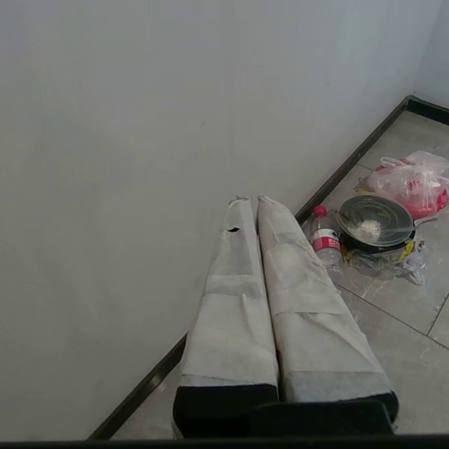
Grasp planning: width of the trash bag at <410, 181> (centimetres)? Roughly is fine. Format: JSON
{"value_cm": 19}
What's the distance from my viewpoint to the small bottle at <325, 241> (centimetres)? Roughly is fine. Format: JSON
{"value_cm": 93}
